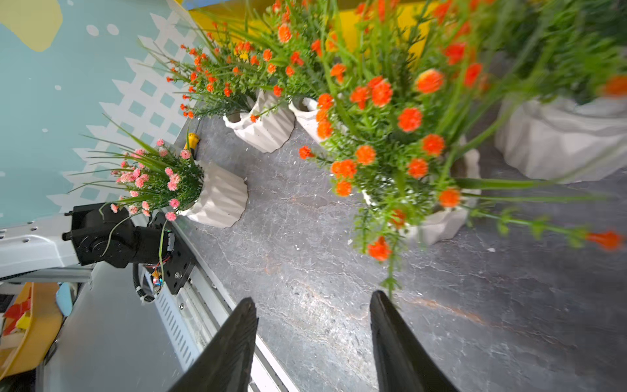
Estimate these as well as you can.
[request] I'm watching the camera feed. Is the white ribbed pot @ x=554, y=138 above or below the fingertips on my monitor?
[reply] Above.
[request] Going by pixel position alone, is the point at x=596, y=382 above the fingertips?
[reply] No.
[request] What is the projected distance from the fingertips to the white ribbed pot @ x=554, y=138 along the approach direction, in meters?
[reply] 0.083 meters.
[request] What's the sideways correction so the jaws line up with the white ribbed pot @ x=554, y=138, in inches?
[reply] 6.4 inches to the right.
